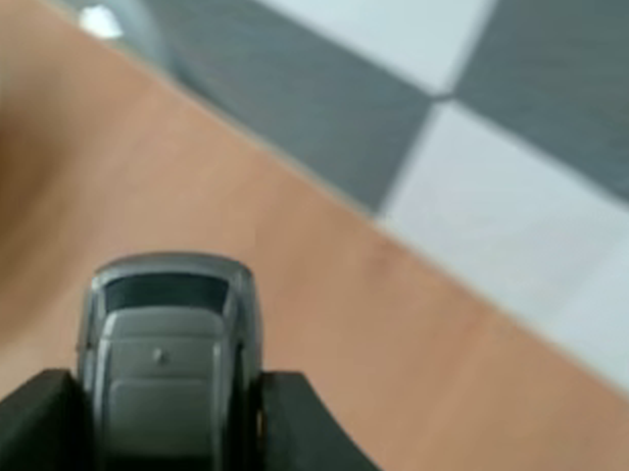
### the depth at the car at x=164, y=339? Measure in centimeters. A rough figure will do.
11 centimeters

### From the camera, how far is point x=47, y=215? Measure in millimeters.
347 millimeters

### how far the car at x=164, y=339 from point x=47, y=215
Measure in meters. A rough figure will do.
0.26 meters

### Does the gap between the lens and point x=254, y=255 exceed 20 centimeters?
Yes

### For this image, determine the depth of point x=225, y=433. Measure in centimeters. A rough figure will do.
11 centimeters

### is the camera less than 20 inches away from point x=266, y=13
Yes

